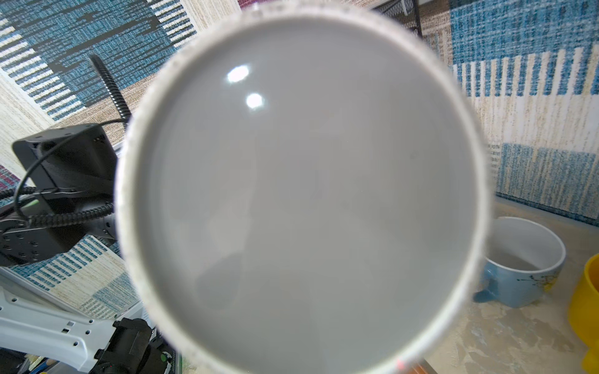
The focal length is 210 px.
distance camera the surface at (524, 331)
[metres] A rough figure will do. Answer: Approximately 0.28 m
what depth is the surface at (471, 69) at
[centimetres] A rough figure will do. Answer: Approximately 38 cm
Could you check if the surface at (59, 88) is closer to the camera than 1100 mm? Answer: Yes
